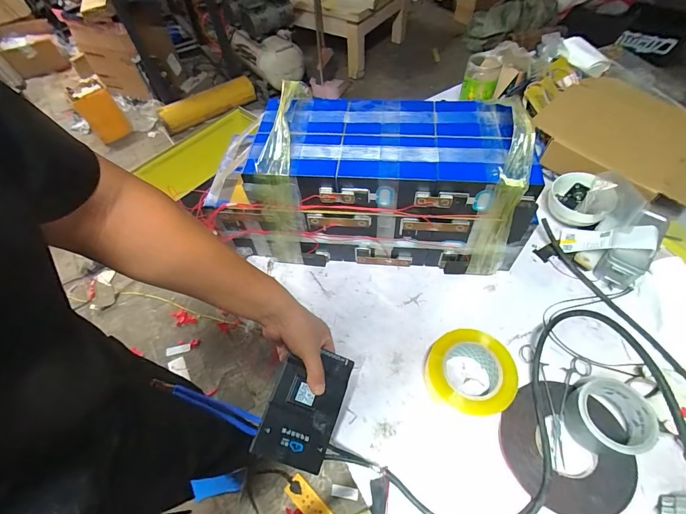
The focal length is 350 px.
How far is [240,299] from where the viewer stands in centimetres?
45.0

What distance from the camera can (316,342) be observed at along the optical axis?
0.511 meters

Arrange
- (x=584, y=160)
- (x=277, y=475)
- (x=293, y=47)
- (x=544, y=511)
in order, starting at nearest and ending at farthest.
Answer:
(x=544, y=511) → (x=584, y=160) → (x=277, y=475) → (x=293, y=47)

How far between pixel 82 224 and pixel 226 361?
1128 mm

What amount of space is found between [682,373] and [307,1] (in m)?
2.331

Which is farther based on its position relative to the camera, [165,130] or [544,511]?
[165,130]

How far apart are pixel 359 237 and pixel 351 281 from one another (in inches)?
3.81

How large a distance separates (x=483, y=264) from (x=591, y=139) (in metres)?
0.430

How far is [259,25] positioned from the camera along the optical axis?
75.92 inches

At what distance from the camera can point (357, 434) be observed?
53.6 centimetres

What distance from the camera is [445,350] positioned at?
21.56 inches

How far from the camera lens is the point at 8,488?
21.9 centimetres

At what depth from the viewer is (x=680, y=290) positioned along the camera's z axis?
1.964 ft

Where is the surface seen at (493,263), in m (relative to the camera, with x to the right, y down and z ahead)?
(0.274, 0.011, 0.641)

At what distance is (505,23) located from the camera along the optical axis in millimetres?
2124

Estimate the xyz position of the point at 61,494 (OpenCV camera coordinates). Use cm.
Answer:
(-19.3, 16.2, 24.1)

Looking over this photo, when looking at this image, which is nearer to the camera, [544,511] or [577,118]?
[544,511]

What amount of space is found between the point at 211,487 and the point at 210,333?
532mm

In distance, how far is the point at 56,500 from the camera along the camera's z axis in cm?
23.8

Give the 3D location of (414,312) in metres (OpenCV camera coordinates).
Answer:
(0.132, 0.101, 0.645)

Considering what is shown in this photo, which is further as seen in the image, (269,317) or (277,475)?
(277,475)

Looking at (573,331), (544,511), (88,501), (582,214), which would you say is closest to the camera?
(88,501)

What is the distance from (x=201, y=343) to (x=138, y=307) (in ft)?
1.133
